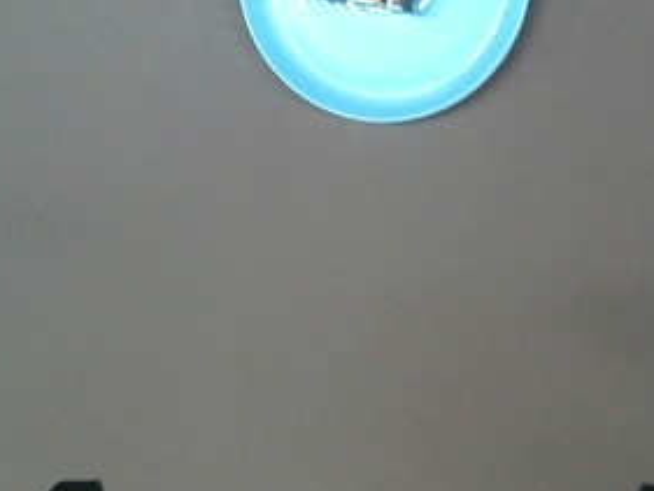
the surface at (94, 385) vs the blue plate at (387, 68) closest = The blue plate at (387, 68)
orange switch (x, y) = Not found
